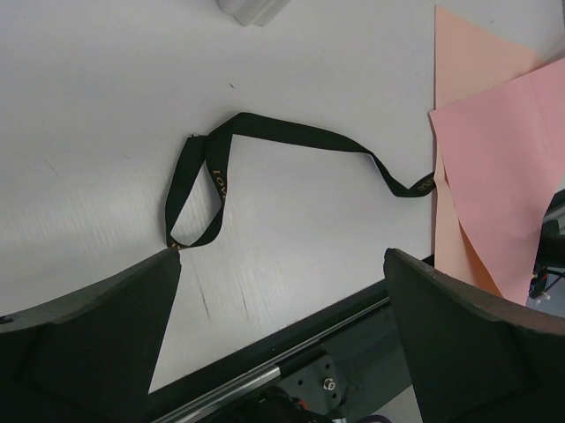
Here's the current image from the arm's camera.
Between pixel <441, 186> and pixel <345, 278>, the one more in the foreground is pixel <345, 278>.
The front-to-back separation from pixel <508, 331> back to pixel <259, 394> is 31.0 centimetres.
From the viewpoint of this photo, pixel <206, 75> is 34.4 centimetres away.
